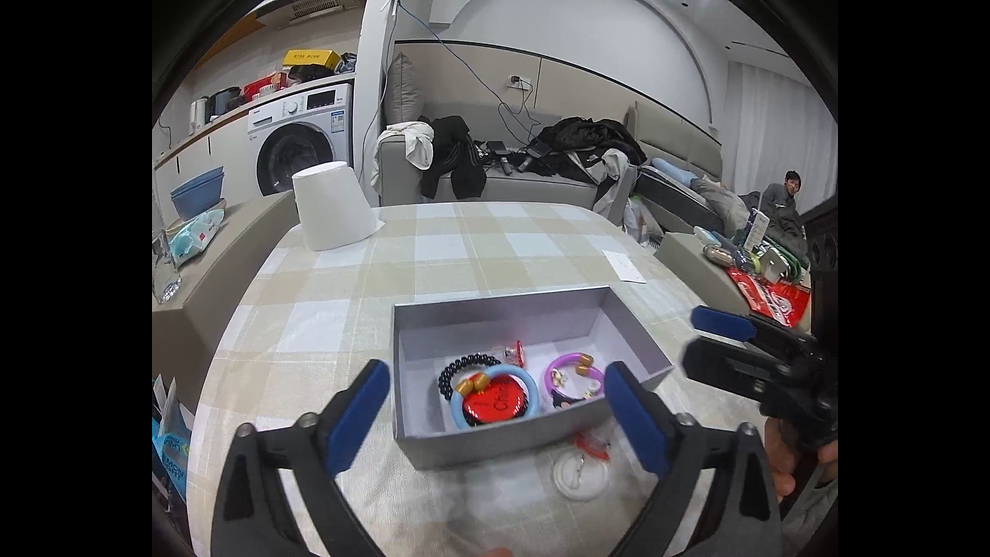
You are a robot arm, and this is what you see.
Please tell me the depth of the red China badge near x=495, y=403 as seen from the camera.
16.3 cm.
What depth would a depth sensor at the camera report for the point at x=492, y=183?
110.2 cm.
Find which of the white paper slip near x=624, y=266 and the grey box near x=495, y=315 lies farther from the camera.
The white paper slip.
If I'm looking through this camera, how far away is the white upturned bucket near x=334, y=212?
31.7 cm.
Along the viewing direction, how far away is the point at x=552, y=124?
152.4 cm.
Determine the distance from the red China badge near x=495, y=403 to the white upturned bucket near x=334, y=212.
33.6 cm.
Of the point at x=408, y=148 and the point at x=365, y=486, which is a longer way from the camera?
The point at x=408, y=148.
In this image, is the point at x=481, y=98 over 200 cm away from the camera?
No.
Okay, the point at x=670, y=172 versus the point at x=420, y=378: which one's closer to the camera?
The point at x=420, y=378.
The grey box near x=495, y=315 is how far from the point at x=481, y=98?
175.4 cm.
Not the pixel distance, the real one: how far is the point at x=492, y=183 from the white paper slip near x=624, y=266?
86.9 cm.
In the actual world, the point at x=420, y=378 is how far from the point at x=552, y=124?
186.1 cm.
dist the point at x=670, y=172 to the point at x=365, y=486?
239.0 cm.
